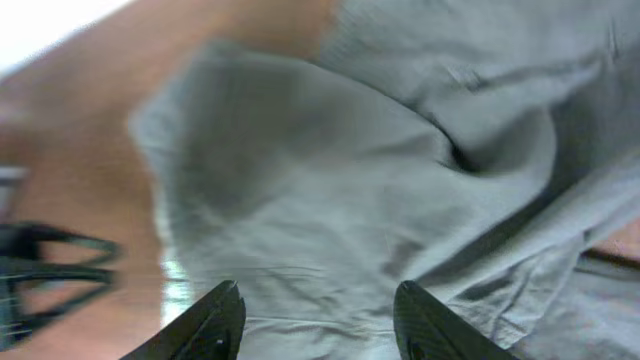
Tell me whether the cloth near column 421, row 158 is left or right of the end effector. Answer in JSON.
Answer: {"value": "right"}
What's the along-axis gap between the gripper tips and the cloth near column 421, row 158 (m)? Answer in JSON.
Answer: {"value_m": 0.158}
